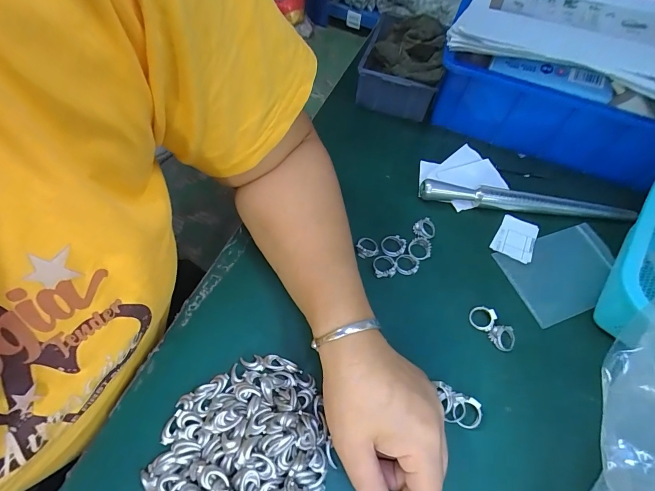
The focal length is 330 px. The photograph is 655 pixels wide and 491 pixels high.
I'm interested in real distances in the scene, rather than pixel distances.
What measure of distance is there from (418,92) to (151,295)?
351 mm

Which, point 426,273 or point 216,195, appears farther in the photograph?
point 216,195

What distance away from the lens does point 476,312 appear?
296 millimetres

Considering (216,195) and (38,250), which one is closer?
(38,250)

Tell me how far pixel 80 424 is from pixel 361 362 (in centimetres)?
19.0

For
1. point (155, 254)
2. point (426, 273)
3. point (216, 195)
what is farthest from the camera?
point (216, 195)

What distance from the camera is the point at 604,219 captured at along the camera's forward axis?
0.356 meters

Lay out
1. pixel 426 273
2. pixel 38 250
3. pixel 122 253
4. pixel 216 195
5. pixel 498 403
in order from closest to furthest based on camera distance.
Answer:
pixel 38 250
pixel 122 253
pixel 498 403
pixel 426 273
pixel 216 195

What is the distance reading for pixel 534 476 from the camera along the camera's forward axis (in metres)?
0.243

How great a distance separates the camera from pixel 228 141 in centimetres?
22.2

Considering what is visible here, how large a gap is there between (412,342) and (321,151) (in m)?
0.188

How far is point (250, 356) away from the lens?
0.876 feet

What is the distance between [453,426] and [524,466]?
0.188ft

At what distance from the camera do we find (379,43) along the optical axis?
445mm

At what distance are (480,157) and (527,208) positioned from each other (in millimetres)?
79

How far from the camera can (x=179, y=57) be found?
0.538 feet

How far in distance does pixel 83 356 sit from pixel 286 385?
0.440 ft

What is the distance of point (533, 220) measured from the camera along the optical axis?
1.179ft

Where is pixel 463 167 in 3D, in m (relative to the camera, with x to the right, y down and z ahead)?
(0.156, -0.089, 0.378)

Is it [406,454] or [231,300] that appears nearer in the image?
[406,454]

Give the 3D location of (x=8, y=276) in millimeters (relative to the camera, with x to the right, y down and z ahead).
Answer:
(-145, 14, 151)

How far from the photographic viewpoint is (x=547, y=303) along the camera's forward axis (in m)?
0.310

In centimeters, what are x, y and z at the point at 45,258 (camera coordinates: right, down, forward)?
(-13.2, 0.6, 15.6)
